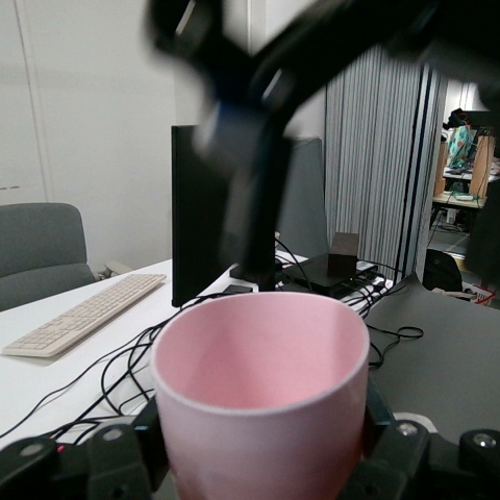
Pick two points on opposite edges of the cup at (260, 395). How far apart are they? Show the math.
Actual size ≈ 5.6 cm
Edges: (156, 395), (365, 395)
Size in pixels = 365 - 156 = 209 px
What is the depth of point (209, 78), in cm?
15.6
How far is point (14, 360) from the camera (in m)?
0.805
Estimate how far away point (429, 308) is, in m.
1.086
